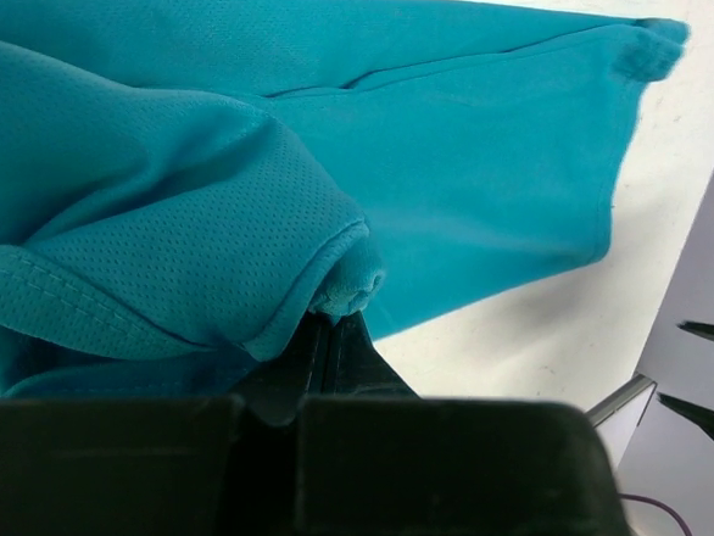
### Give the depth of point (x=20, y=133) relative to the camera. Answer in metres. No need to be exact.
0.12 m

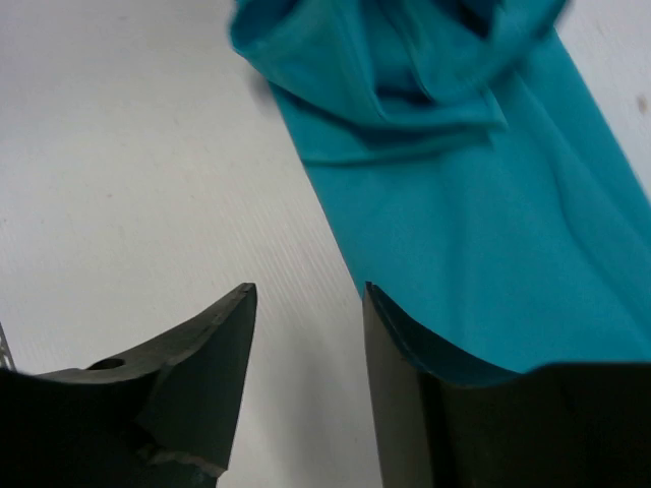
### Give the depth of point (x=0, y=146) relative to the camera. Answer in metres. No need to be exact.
0.34 m

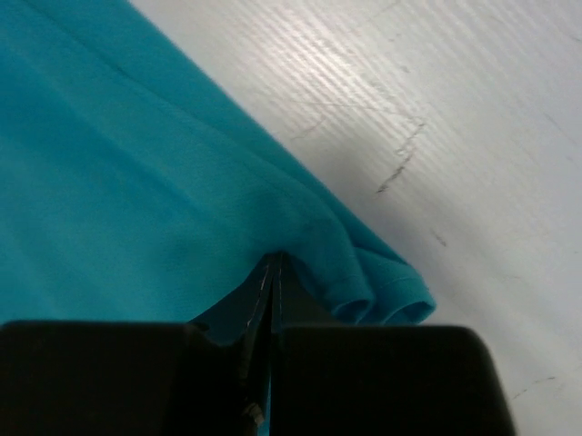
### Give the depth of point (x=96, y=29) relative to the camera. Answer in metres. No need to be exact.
0.14 m

